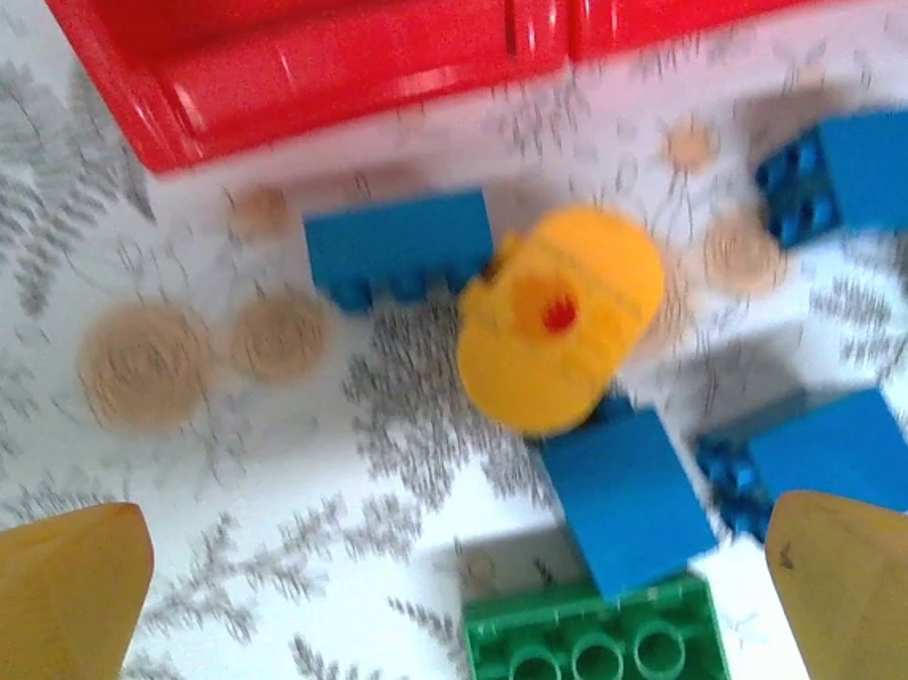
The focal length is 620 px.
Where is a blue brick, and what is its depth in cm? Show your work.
Location: (633, 509)
Edges: (589, 421), (664, 577)
Size in pixels = √((664 - 589)² + (577 - 421)²) = 173 px
Actual size ≈ 4.1 cm
Depth = focal length · actual size / size in pixels = 620 · 4.1 / 173 = 14.7 cm
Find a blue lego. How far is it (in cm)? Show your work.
Location: (399, 247)
Edges: (312, 269), (490, 235)
Size in pixels = √((490 - 312)² + (269 - 235)²) = 181 px
Actual size ≈ 4.7 cm
Depth = focal length · actual size / size in pixels = 620 · 4.7 / 181 = 16.1 cm
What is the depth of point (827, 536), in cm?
7.9
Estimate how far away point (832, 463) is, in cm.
15.3
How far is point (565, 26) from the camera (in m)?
0.163
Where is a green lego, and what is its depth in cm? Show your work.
Location: (562, 634)
Edges: (465, 628), (717, 628)
Size in pixels = 717 - 465 = 252 px
Actual size ≈ 6.5 cm
Depth = focal length · actual size / size in pixels = 620 · 6.5 / 252 = 16.0 cm
